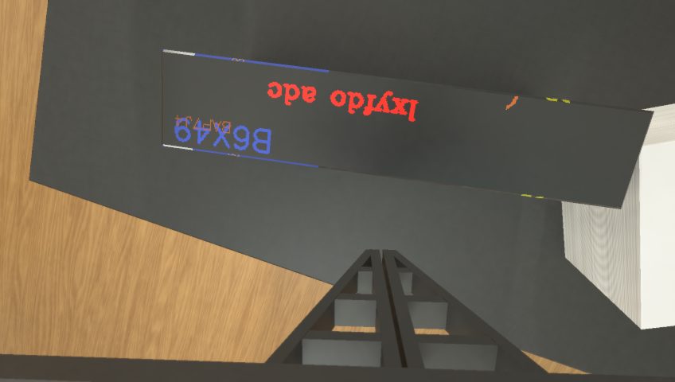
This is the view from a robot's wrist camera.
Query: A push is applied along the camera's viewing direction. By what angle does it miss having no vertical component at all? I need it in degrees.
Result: 73
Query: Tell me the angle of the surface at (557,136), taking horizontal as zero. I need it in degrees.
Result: 0
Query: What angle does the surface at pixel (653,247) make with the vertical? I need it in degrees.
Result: 90
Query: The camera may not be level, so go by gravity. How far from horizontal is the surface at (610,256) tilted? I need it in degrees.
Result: 90
